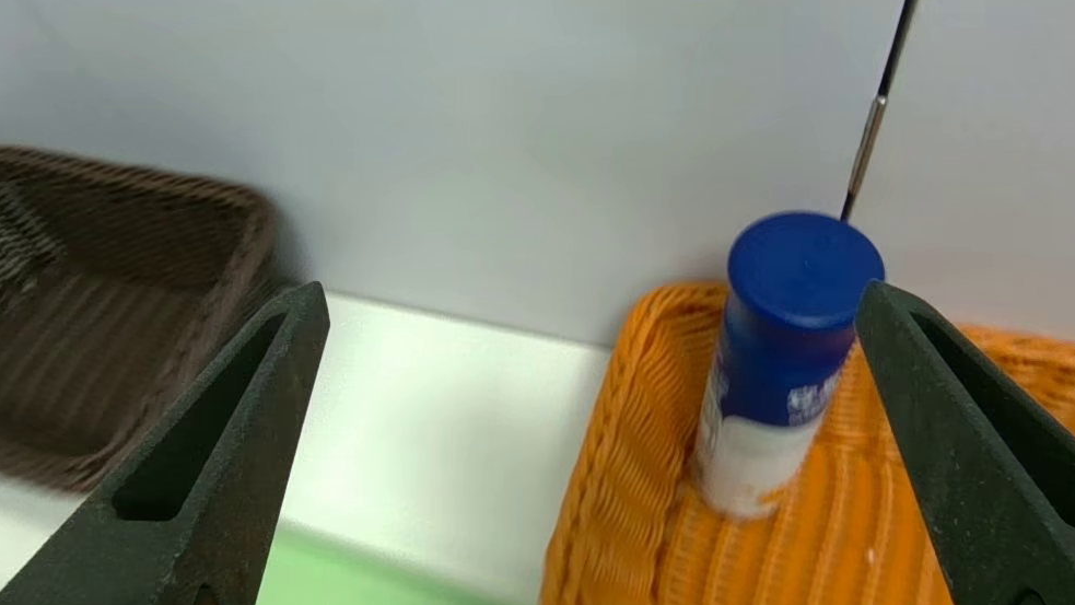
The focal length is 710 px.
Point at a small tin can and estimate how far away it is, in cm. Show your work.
Location: (802, 263)
Opposite edges: (719, 339), (833, 389)
Size in pixels = √((833 − 719)² + (389 − 339)²) = 124 px
True size ≈ 4.6 cm
Distance = focal length × true size / size in pixels = 710 × 4.6 / 124 = 26.3 cm
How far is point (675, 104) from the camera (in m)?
0.294
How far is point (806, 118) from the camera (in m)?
0.279
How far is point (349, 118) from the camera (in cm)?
36.3
